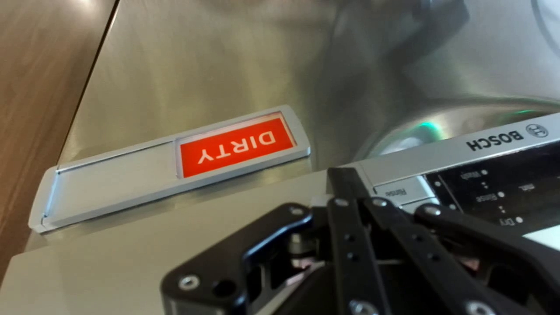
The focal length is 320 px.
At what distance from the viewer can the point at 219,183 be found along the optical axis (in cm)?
20.4

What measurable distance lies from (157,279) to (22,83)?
0.32 m

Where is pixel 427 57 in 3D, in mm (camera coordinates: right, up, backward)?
(127, 88, -279)

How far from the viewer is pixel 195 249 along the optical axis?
16.8cm

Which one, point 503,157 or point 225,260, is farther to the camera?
point 503,157

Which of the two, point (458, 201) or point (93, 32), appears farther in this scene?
point (93, 32)

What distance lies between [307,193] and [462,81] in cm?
16.5

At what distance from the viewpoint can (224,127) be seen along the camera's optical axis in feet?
0.76

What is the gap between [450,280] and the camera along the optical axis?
0.08m

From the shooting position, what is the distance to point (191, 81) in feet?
0.95

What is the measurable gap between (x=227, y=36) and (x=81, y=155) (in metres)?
0.19

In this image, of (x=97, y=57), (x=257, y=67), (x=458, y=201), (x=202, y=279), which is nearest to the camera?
(x=202, y=279)

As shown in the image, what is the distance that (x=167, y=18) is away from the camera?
401 millimetres

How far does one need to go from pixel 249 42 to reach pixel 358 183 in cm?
23.6

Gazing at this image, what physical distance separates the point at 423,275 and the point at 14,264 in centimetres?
20.6

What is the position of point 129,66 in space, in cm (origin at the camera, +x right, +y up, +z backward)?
(-15.4, 9.3, -32.5)

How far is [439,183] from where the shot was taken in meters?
0.18

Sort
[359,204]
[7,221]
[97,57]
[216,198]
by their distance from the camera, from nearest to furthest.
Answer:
[359,204] → [216,198] → [7,221] → [97,57]

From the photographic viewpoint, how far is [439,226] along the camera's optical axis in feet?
0.37

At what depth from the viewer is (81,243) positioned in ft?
0.59

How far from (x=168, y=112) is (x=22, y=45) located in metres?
0.30

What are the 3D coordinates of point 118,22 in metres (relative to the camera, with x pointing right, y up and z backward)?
(-0.208, 0.174, -0.410)

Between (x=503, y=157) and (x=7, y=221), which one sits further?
(x=7, y=221)
